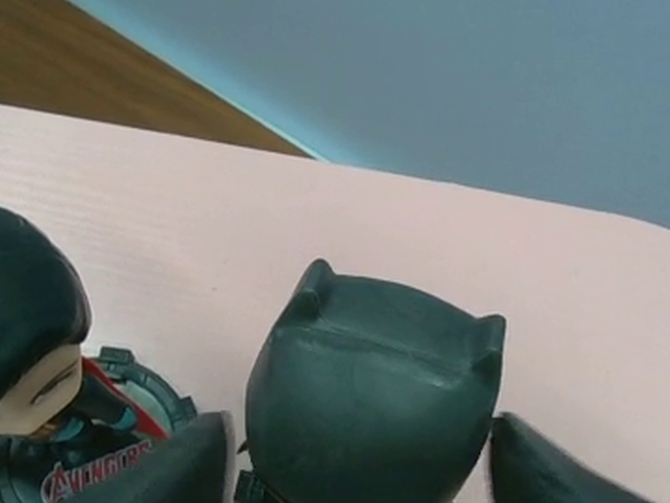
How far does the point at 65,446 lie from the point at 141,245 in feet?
0.227

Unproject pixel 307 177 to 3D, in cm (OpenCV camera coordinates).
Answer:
(-0.9, -2.5, 25.2)

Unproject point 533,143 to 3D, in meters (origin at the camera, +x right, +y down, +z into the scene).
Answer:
(0.148, -0.080, 0.551)

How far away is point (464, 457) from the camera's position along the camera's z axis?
0.121 metres

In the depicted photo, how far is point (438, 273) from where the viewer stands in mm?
238

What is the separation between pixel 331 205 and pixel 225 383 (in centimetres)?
7.1

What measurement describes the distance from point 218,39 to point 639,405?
57.7 cm

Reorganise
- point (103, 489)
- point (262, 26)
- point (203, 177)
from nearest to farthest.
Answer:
point (103, 489)
point (203, 177)
point (262, 26)

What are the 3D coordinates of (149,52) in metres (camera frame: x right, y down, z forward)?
(-0.183, -0.194, 0.751)

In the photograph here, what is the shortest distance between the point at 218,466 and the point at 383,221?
12.9 centimetres

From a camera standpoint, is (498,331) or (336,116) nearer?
(498,331)

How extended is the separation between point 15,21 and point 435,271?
2.181 ft

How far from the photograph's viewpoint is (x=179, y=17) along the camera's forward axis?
28.26 inches

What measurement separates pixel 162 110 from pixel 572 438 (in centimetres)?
58.7

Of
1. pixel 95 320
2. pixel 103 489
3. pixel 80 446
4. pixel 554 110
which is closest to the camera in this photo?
pixel 103 489

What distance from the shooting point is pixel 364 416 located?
0.114 meters

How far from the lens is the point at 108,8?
0.764 meters

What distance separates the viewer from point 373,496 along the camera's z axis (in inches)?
4.66

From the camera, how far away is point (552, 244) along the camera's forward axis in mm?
248

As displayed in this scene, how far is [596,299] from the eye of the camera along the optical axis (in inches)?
9.36

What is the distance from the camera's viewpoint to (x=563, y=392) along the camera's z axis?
0.220 metres

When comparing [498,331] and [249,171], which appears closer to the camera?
[498,331]
